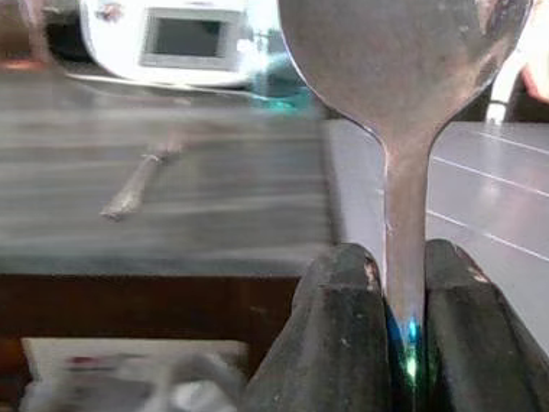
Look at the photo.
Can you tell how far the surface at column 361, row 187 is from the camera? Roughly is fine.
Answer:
About 48 centimeters from the camera.
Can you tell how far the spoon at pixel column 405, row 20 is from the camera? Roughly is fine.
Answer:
About 10 centimeters from the camera.
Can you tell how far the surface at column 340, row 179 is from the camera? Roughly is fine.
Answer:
About 50 centimeters from the camera.
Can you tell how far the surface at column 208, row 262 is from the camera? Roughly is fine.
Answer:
About 39 centimeters from the camera.
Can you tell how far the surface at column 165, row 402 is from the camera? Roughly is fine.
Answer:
About 88 centimeters from the camera.
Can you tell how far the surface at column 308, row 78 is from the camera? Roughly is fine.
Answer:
About 11 centimeters from the camera.
